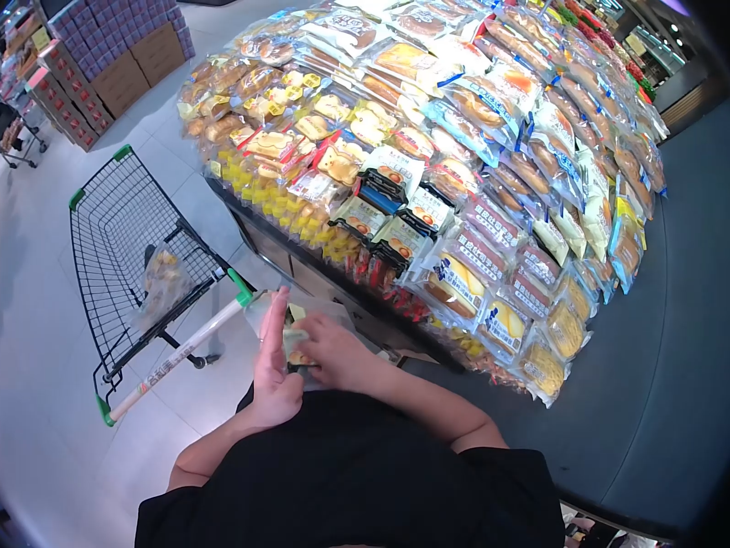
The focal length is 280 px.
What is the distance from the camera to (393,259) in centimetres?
50.9

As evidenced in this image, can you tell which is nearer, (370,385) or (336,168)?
(370,385)

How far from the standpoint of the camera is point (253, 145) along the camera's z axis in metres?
0.414

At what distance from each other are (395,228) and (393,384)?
266 millimetres

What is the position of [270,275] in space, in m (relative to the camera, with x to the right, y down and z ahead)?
(-0.487, 0.008, 1.394)

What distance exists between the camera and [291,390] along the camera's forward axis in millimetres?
285

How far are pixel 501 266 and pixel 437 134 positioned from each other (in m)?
0.279

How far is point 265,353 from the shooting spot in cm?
28.7

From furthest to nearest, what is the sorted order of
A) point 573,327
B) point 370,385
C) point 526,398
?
point 526,398 > point 573,327 > point 370,385

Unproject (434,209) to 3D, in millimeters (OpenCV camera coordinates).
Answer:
(129, -119, 498)

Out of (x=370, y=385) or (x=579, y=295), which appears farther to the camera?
(x=579, y=295)

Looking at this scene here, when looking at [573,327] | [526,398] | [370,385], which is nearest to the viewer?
[370,385]

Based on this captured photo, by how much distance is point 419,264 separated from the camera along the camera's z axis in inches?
17.71

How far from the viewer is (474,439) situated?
0.344 m

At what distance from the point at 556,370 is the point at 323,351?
47.7 centimetres

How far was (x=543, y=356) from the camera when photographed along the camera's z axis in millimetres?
460

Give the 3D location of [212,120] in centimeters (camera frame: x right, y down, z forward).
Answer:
(-30.7, -31.7, 44.7)

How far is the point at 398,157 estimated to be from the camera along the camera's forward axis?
0.465 meters

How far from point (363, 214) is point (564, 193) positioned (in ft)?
1.253

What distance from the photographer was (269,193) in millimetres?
499

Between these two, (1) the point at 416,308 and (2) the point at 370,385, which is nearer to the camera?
(2) the point at 370,385

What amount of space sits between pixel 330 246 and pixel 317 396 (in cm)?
31.7

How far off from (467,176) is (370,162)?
174mm
